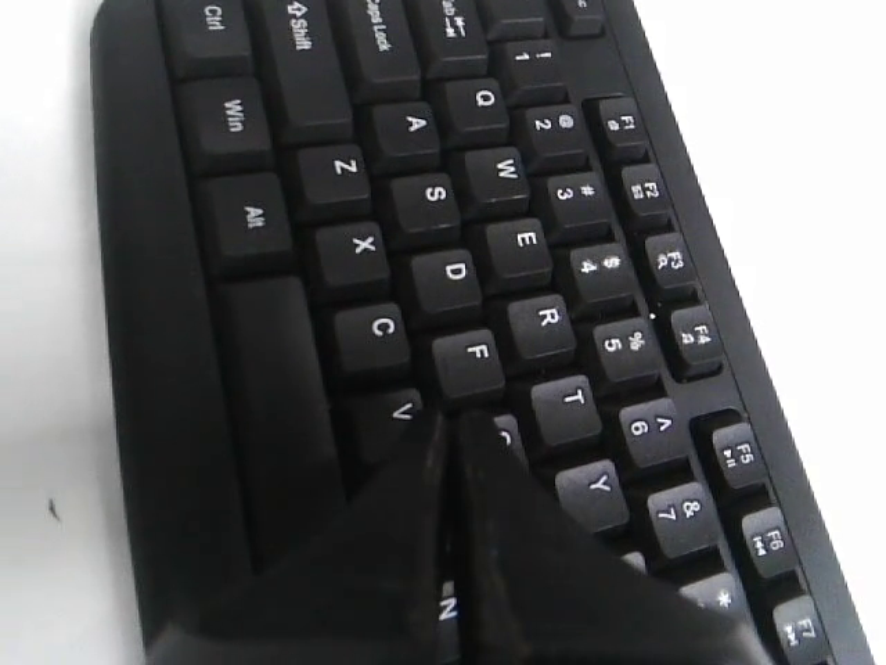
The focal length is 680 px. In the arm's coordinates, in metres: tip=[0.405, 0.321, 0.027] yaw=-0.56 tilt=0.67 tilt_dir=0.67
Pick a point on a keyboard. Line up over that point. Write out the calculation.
Keyboard: at (382, 211)
Where the gripper would land: (424, 495)
Offset right in the picture ≈ -0.010 m
Offset up in the picture ≈ 0.061 m
Picture right, in the arm's axes = (cos(yaw), sin(yaw)) = (cos(-0.56), sin(-0.56)) = (0.847, -0.531)
Picture up, in the arm's axes = (-sin(yaw), cos(yaw)) = (0.531, 0.847)
Move = offset right × picture right + offset up × picture up = -0.010 × (0.847, -0.531) + 0.061 × (0.531, 0.847) = (0.024, 0.057) m
New position = tip + move = (0.405, 0.321) + (0.024, 0.057) = (0.429, 0.378) m
Distance to move = √(0.024² + 0.057²) = 0.062 m
Lined up before moving (within 0.02 m)? 0.062 ≥ 0.02, so no
